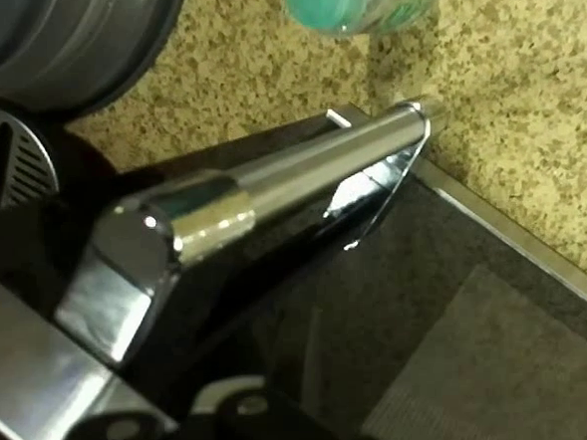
Query: Guess how far the spot at x=282, y=114 is from the lens. Round it.
Result: 42 centimeters.
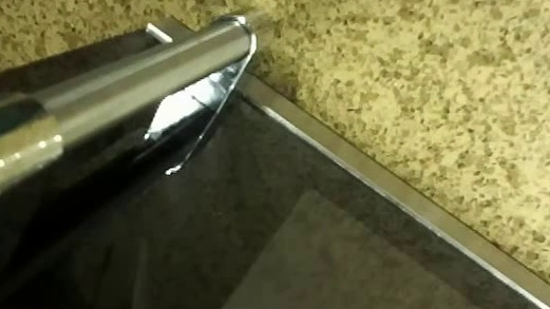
Query: Guess how far the spot at x=535, y=194 is from the lens. Round it.
Result: 37 centimeters.
